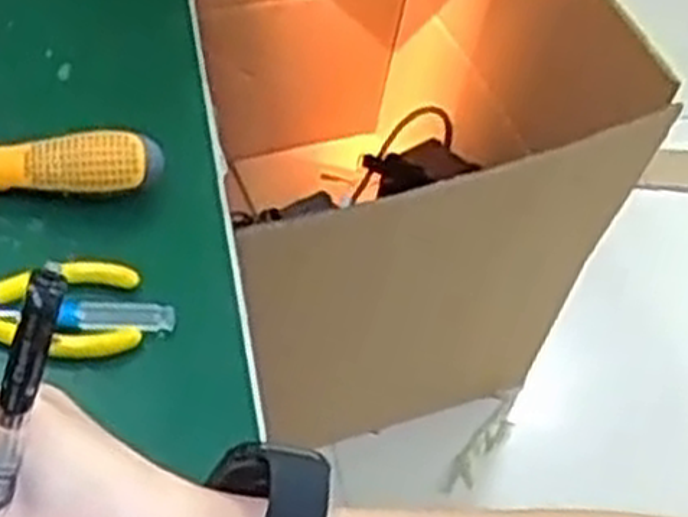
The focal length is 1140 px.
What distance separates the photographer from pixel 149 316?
1.554 feet

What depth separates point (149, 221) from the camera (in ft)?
1.67

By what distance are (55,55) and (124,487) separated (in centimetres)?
28.1

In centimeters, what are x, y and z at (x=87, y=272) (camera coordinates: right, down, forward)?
(-10.9, 0.6, 48.0)

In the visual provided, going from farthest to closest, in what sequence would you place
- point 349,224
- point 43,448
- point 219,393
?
point 349,224, point 219,393, point 43,448

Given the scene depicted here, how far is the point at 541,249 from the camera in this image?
1.04 m

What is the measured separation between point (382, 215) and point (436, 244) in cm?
8.4

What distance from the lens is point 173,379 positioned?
467mm

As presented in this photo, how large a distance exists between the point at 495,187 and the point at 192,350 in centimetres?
48.6

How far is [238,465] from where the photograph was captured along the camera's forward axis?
388 mm

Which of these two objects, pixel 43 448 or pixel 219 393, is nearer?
pixel 43 448

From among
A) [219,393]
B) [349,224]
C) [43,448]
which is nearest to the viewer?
[43,448]

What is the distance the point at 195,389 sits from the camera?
18.38 inches

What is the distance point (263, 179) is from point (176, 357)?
0.95 metres

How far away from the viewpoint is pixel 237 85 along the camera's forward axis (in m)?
1.39

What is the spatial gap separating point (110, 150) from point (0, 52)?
0.380 feet

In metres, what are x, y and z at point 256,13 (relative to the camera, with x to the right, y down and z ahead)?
(-0.101, -0.270, 1.307)

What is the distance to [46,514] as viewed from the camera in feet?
1.15

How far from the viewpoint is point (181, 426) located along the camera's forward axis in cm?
45.5

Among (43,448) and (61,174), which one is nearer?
(43,448)

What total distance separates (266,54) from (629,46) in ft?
1.50

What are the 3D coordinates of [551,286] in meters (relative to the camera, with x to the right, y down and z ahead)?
(0.196, 0.029, 1.105)
